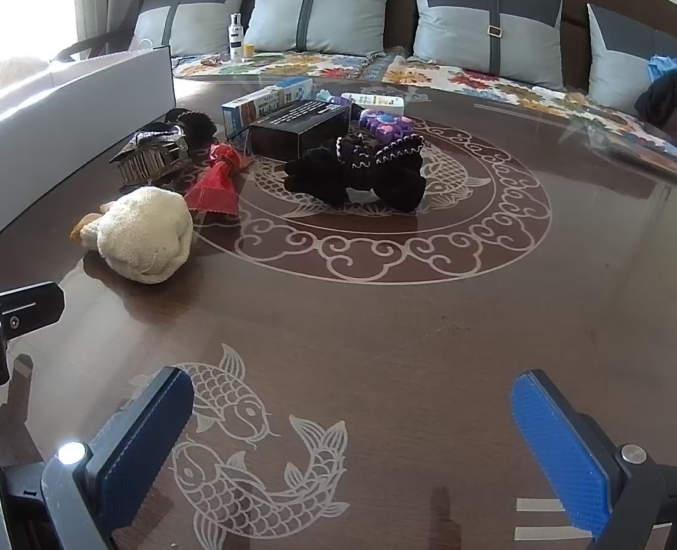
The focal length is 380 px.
### is the spot at (214, 77) nearer to camera compared to the spot at (312, 499)
Format: JSON
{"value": false}

### Work out how far the spot at (361, 464) is from the camera's viewpoint. Give it in centimeters. Format: JSON
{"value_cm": 14.5}

### depth from camera for the spot at (632, 103)
Give it in centimeters. Format: JSON
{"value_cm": 95.7}

### For my depth test, please say which of the spot at (172, 217) and the spot at (527, 18) is the farther object. Format: JSON
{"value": "spot at (527, 18)"}

### Can you tell how far the spot at (525, 39) is from the camera (centimeters)? Format: JSON
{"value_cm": 101.4}

### I'd like to know the distance between the spot at (214, 77) and the spot at (527, 18). Give it in centimeters. Format: JSON
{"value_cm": 110.0}

